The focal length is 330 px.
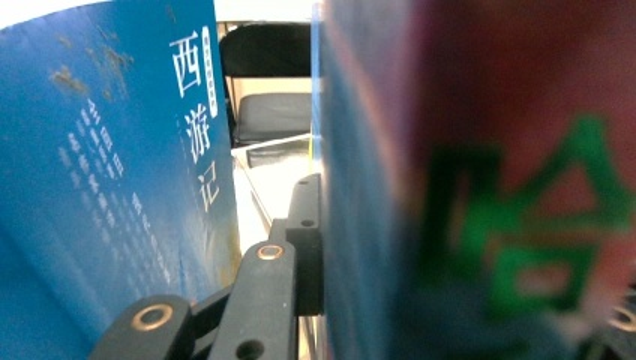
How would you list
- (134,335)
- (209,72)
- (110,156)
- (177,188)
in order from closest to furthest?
1. (134,335)
2. (110,156)
3. (177,188)
4. (209,72)

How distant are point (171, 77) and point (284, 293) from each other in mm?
108

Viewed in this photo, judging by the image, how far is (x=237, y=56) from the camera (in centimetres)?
92.3

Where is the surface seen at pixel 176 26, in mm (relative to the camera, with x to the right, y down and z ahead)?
(-59, -64, 133)

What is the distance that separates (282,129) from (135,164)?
97.9 cm

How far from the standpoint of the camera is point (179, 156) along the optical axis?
5.69 inches

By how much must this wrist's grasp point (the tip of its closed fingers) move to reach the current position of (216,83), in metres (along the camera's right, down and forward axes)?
(-0.065, -0.061, 0.064)

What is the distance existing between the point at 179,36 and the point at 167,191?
65 mm

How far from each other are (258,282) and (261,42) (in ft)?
3.078

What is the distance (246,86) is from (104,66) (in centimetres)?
134.0

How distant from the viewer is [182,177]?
0.488ft

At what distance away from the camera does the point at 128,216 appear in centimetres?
10.4

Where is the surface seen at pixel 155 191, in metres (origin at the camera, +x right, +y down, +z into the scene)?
(-0.062, 0.004, 0.123)

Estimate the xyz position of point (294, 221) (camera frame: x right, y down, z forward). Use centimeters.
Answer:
(-0.7, 1.1, 9.1)

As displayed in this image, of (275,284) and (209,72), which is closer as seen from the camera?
(275,284)

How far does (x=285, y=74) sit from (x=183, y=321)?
982 millimetres

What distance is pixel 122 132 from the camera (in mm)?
102

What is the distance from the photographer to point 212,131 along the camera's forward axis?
0.587 feet

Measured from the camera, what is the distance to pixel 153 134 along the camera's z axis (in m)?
0.123

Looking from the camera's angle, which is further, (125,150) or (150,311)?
(125,150)

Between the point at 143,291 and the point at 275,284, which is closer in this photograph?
the point at 275,284

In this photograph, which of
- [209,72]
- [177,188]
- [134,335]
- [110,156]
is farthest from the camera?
[209,72]

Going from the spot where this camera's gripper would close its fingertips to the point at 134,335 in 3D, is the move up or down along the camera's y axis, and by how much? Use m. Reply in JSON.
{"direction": "down", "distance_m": 0.019}

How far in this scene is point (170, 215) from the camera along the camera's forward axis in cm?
13.6

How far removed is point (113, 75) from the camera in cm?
9.7

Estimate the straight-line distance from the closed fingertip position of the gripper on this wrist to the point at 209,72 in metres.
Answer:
0.107

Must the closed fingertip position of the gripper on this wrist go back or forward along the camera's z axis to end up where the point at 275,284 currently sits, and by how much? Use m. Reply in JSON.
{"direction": "back", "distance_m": 0.045}
